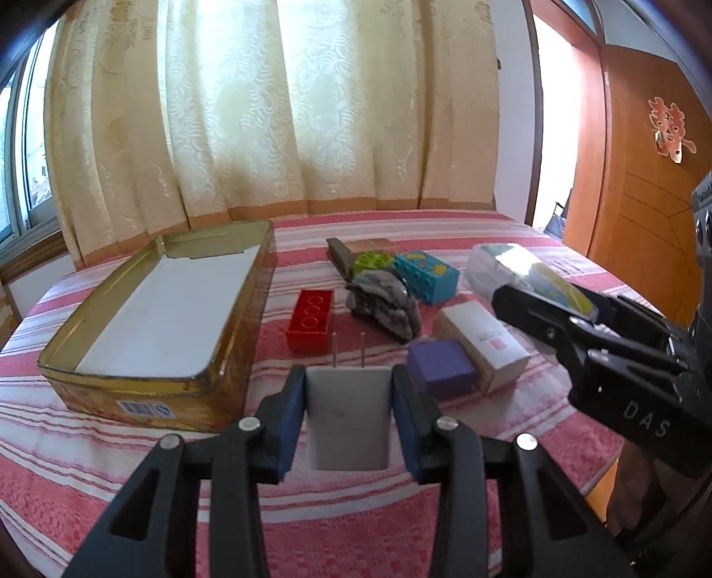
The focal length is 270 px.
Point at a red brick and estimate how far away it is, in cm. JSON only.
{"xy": [310, 320], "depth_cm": 21.3}
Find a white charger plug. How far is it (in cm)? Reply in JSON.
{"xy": [349, 422], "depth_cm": 10.7}
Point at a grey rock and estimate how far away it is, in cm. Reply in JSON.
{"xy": [384, 305], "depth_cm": 20.8}
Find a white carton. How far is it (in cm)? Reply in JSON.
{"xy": [484, 344], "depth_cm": 17.5}
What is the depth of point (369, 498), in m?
0.114
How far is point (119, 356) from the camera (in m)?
0.184
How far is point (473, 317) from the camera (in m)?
0.203
